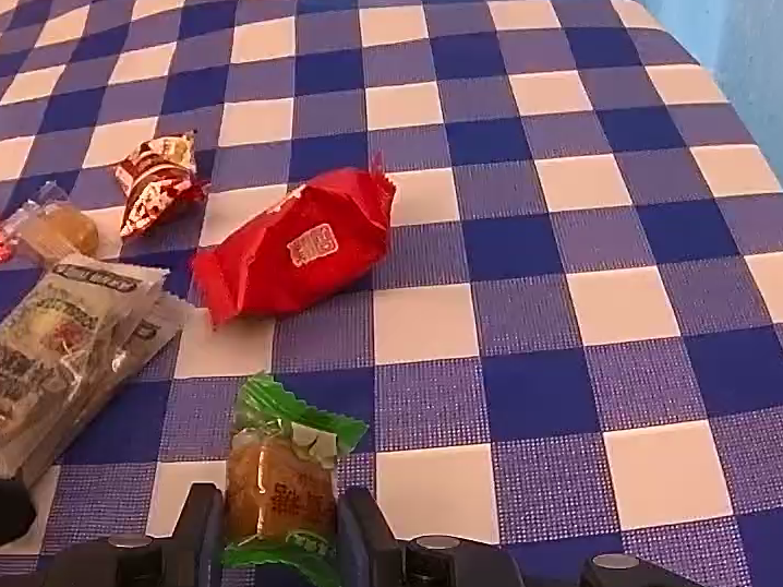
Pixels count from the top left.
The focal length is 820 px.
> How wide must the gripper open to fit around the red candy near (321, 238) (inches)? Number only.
1.1
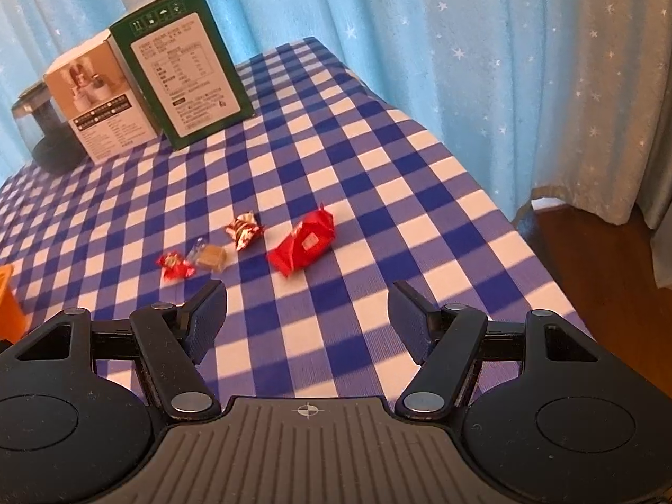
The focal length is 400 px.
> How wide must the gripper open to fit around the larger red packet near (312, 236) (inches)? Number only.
1.2
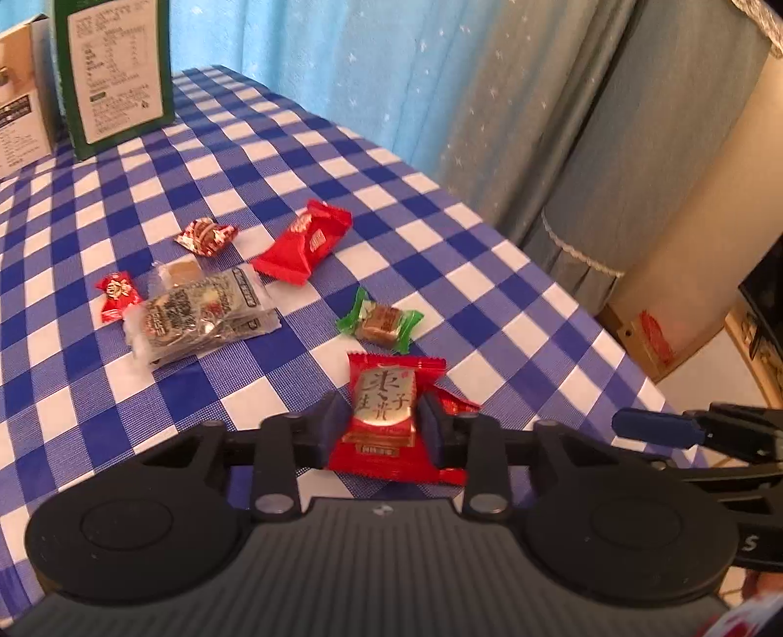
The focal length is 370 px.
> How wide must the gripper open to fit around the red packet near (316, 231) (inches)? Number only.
1.2
